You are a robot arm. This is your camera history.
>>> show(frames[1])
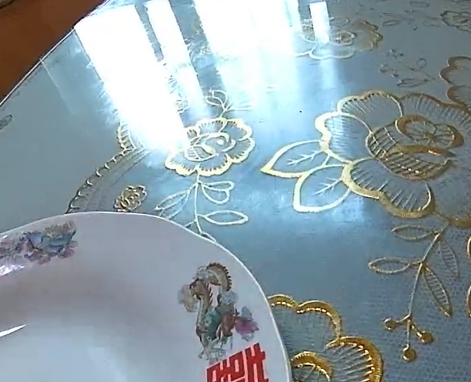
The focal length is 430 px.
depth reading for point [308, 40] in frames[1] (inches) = 14
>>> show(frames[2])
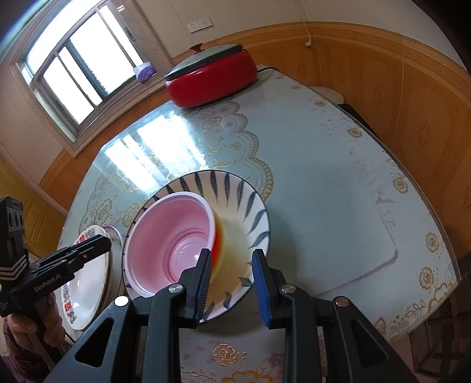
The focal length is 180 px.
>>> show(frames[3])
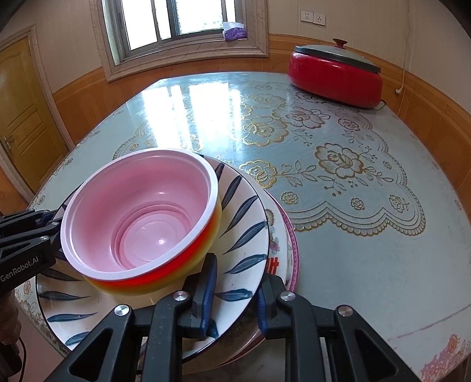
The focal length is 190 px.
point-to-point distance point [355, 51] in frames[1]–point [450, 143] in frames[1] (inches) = 5
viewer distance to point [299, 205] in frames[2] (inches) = 8
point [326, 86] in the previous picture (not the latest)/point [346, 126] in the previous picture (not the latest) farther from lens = point [326, 86] in the previous picture (not the latest)
